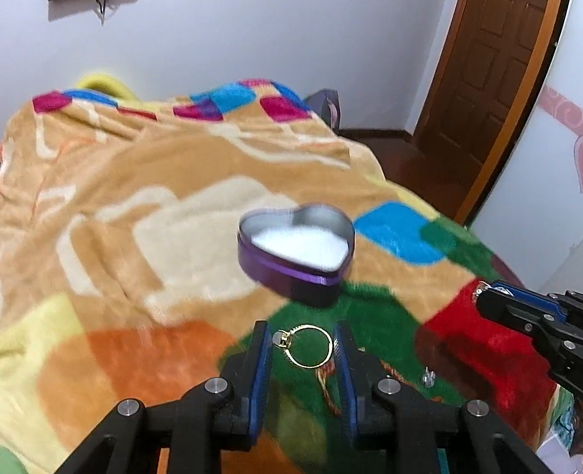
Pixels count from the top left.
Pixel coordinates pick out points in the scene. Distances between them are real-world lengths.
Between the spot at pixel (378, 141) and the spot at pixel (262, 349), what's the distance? 2144 mm
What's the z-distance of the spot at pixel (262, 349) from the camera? 98 mm
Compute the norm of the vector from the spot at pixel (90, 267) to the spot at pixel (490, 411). 274 mm
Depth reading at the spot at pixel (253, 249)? 225 mm
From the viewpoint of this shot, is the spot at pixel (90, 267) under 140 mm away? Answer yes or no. No
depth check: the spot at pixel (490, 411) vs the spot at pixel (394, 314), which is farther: The spot at pixel (394, 314)
